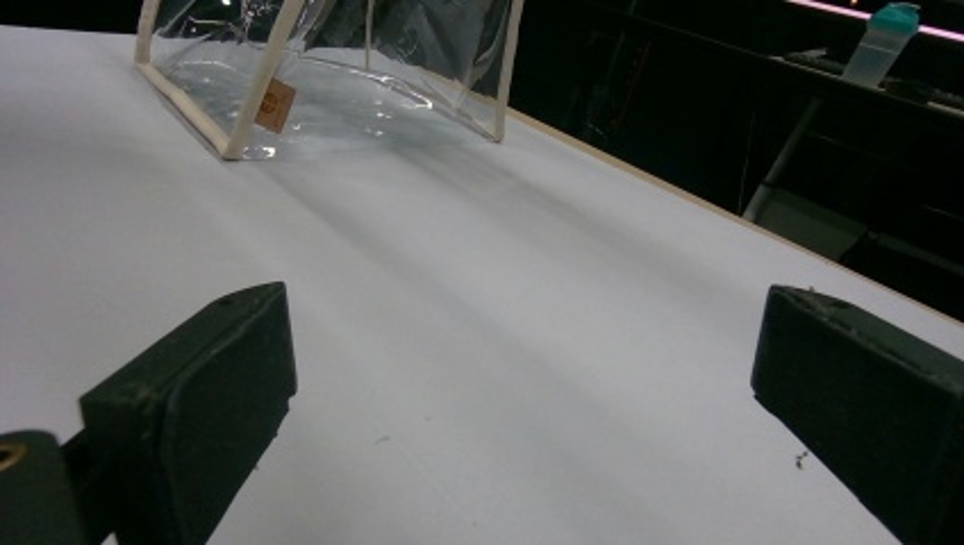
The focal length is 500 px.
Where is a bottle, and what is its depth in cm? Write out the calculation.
Position in the image: (881, 39)
Endpoints: (866, 31), (897, 54)
Size in pixels = √((897 − 866)² + (54 − 31)²) = 39 px
True size ≈ 7.6 cm
Distance from the camera = focal length × true size / size in pixels = 500 × 7.6 / 39 = 97.4 cm
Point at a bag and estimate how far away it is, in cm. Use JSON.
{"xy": [342, 69], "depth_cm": 40.8}
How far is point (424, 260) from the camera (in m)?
0.272
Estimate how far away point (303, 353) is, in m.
0.195
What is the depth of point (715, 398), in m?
0.228
